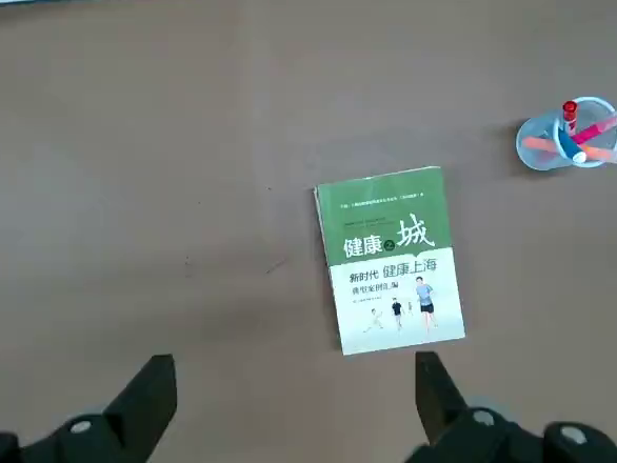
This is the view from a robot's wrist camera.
How far are the gripper fingertips from the book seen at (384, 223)? Use cm. Answer in JSON. -> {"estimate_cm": 41.8}
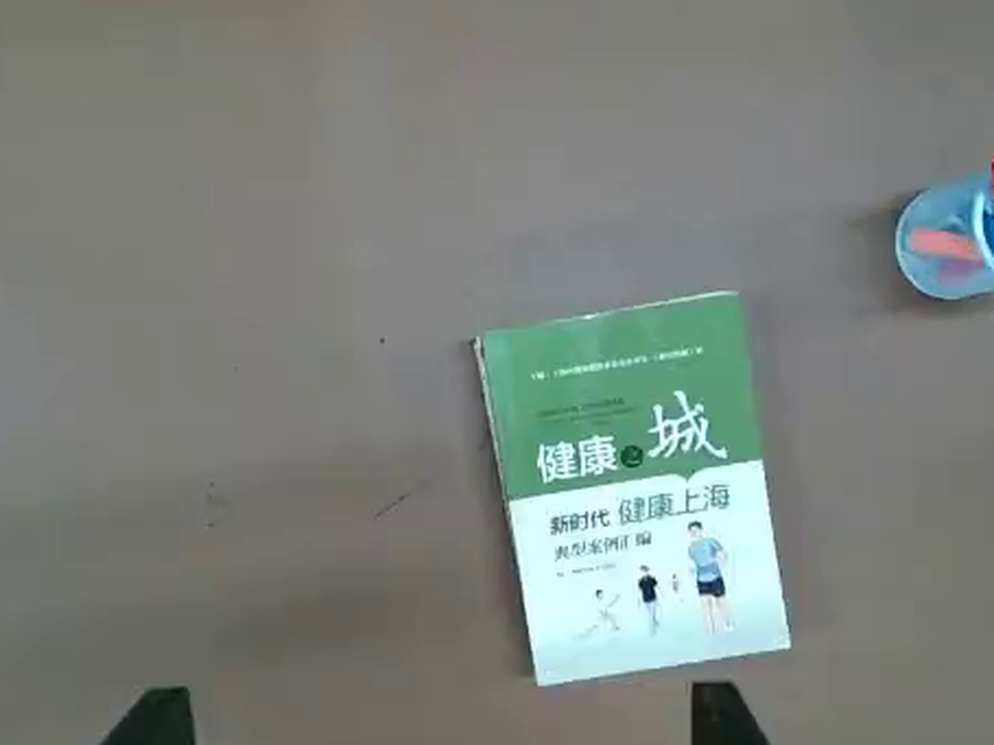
How far are the gripper fingertips from the book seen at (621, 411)? Use cm. Answer in JSON. -> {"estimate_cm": 41.5}
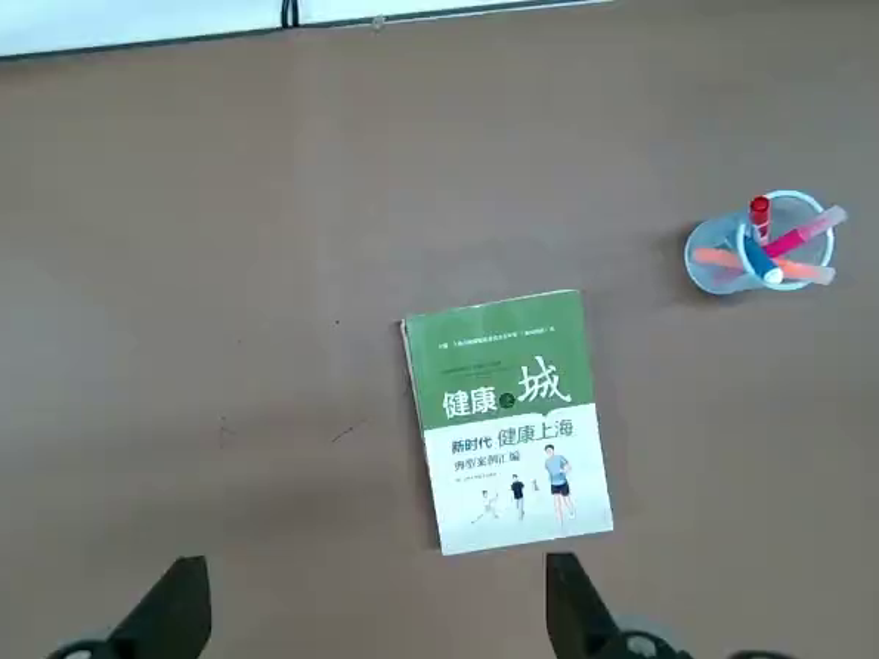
How far are the gripper fingertips from the book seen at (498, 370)? Use cm. Answer in JSON. -> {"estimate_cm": 41.6}
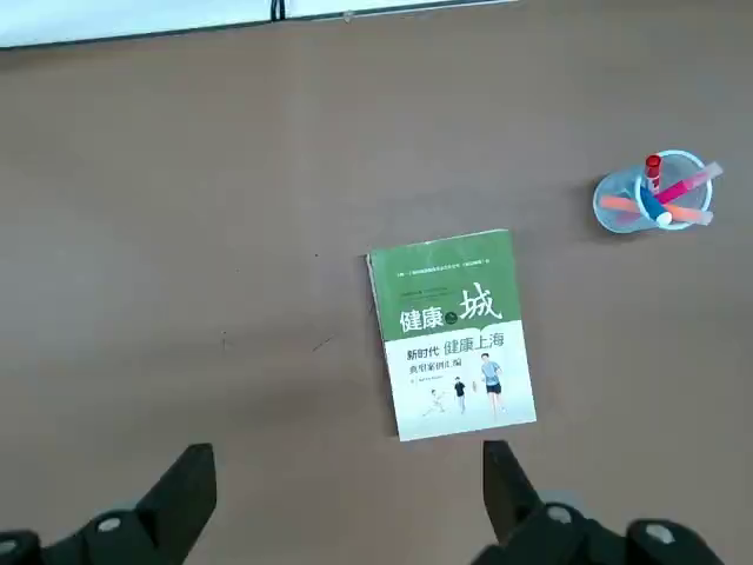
How far are the gripper fingertips from the book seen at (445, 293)? Use cm. Answer in JSON. -> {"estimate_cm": 41.5}
